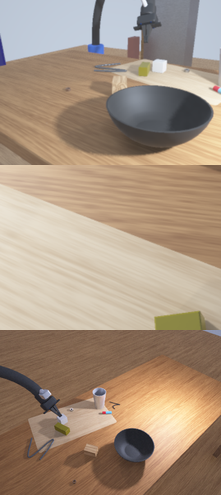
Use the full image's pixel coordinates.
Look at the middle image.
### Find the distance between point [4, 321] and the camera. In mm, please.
I'd estimate 282 mm.

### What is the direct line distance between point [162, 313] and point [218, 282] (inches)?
Straight line: 1.8 in.

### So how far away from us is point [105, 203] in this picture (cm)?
Depth: 29.0 cm.

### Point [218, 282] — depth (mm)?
I'd say 234 mm.

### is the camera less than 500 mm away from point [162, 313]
yes

